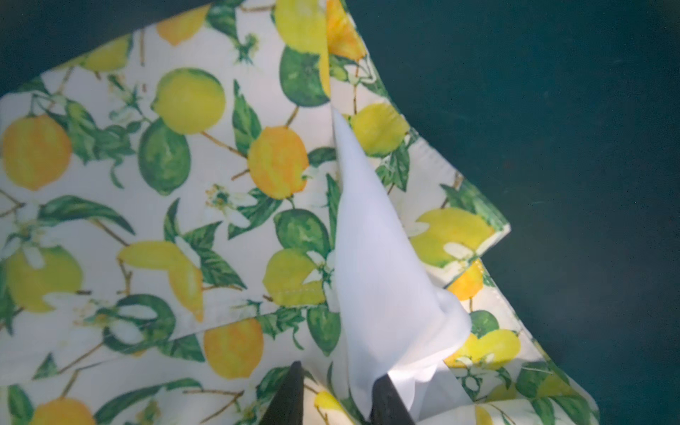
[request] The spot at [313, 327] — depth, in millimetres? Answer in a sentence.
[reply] Relative to the camera, the spot at [313, 327] sits at a depth of 108 millimetres.
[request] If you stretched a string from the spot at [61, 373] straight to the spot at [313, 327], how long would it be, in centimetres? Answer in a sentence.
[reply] The actual distance between the spot at [61, 373] and the spot at [313, 327] is close to 9.6 centimetres.
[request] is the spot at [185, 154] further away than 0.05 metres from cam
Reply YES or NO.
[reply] YES
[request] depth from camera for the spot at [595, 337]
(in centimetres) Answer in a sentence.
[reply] The range from the camera to the spot at [595, 337] is 13.1 centimetres.
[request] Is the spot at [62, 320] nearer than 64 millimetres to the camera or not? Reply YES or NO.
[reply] NO
